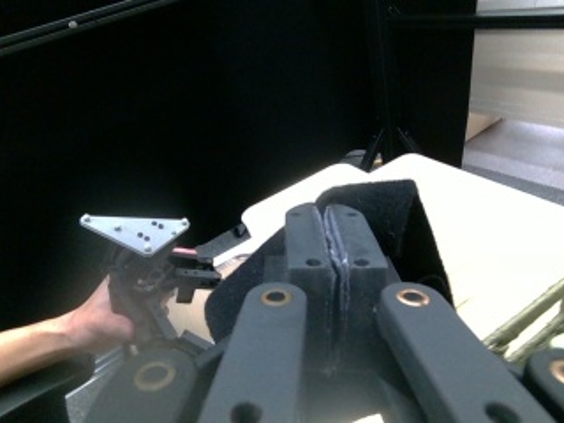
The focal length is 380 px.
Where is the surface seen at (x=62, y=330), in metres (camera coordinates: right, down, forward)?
(-0.253, 0.137, 0.440)

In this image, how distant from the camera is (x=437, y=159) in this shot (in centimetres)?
155.0

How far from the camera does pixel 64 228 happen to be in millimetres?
1207

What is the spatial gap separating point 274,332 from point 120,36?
1.226 m

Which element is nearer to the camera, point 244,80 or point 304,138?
point 244,80

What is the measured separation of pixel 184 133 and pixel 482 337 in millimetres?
1088

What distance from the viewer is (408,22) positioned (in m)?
1.299

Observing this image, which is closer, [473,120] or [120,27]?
[120,27]

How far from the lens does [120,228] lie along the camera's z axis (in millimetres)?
357

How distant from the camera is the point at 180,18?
1131mm

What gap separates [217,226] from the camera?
57.98 inches

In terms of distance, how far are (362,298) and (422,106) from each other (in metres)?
1.541

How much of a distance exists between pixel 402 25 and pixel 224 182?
83.8 cm

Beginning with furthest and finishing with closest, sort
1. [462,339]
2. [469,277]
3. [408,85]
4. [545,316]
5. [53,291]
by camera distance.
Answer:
1. [408,85]
2. [53,291]
3. [469,277]
4. [545,316]
5. [462,339]

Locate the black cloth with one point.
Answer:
(397, 219)

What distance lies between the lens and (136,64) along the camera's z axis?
112.2 centimetres

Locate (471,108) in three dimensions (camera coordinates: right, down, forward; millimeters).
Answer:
(839, -457, 1676)

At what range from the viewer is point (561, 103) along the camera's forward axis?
4.527 feet
